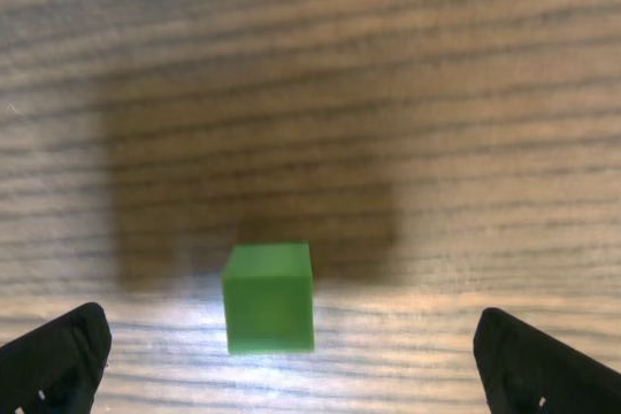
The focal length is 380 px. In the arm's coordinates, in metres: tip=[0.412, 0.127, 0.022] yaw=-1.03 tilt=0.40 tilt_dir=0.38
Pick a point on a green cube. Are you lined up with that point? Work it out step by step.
Green cube: at (269, 298)
Where the gripper would land: (293, 322)
Error right in the image ≈ -0.006 m
Error up in the image ≈ 0.006 m
Image right, in the arm's axes = (cos(yaw), sin(yaw)) = (cos(-1.03), sin(-1.03)) = (0.515, -0.857)
Image up, in the arm's axes = (-sin(yaw), cos(yaw)) = (0.857, 0.515)
Move = error right · image right + error up · image up = -0.006 · (0.515, -0.857) + 0.006 · (0.857, 0.515) = (0.002, 0.008) m
Target = tip + move = (0.412, 0.127) + (0.002, 0.008) = (0.414, 0.135) m
Length of the move = √(0.002² + 0.008²) = 0.008 m
Lined up (within 0.02 m)? 0.008 < 0.02, so yes
